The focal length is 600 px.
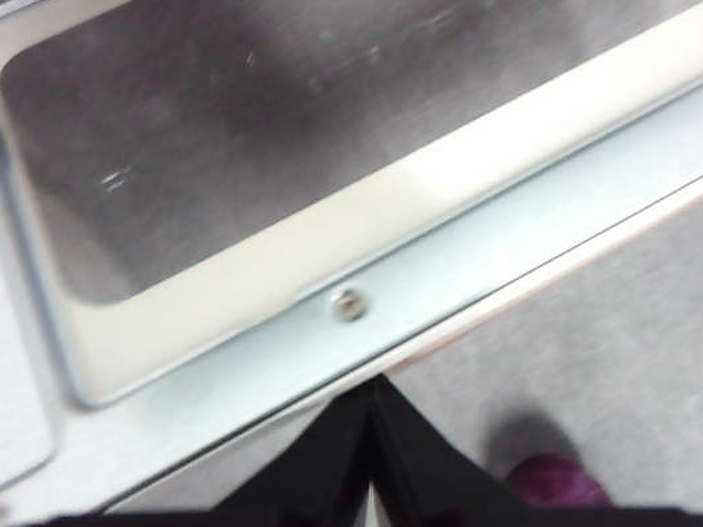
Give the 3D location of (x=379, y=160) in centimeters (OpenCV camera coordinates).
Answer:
(0.8, -2.8, 16.4)

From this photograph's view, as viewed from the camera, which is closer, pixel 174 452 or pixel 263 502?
pixel 263 502

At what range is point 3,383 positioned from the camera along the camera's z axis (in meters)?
0.12

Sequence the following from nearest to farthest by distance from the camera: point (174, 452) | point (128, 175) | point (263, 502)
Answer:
point (263, 502) → point (174, 452) → point (128, 175)

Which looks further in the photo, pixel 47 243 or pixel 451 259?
pixel 47 243

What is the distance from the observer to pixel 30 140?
0.17m

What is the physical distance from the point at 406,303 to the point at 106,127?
0.352 feet

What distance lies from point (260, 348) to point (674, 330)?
20.9cm

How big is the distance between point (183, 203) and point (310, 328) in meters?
0.07

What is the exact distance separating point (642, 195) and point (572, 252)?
0.77 inches

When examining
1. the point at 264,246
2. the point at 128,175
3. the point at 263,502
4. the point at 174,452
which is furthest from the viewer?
the point at 128,175

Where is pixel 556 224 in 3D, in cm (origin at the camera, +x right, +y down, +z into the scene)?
(4.2, -0.8, 12.3)

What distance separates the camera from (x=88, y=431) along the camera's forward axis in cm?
11.8

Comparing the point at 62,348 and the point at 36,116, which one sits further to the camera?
the point at 36,116

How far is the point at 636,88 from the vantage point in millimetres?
138

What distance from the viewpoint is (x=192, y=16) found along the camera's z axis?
185mm

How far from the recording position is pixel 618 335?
0.26 m

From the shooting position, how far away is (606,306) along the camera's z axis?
9.99 inches

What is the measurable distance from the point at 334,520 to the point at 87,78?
151 mm

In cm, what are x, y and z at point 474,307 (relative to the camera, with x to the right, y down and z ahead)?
(2.4, 0.9, 11.8)

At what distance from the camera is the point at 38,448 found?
0.386 feet

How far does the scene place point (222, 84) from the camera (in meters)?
0.18

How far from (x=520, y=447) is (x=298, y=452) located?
7.13 inches
